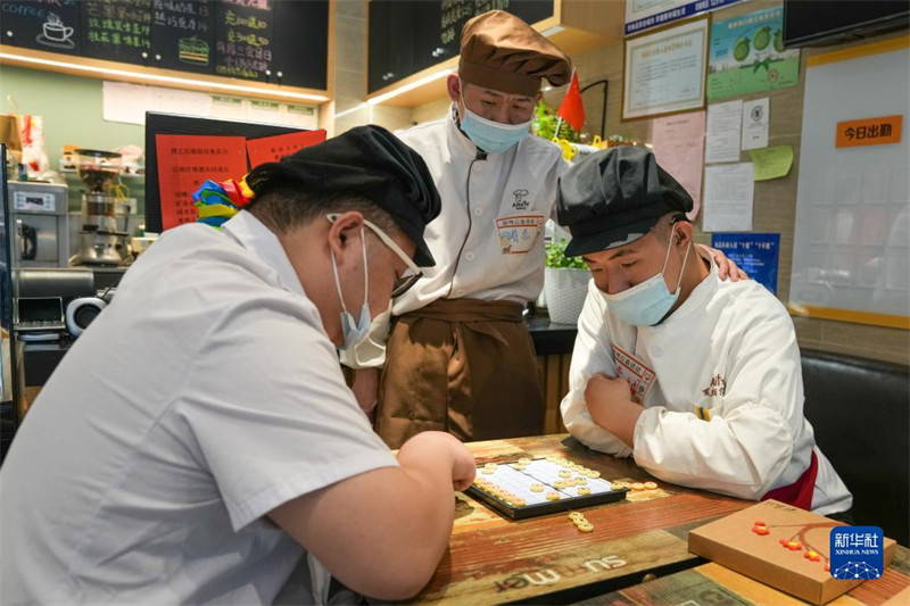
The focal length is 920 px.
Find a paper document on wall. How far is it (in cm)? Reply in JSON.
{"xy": [681, 151], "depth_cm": 302.9}
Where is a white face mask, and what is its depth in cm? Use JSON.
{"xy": [347, 318], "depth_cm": 132.9}
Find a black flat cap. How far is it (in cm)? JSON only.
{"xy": [364, 176], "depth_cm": 126.3}
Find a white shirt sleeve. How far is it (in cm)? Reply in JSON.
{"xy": [274, 408], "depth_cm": 104.9}
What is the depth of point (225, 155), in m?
2.176
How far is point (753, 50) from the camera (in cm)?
275.7
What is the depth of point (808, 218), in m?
2.592
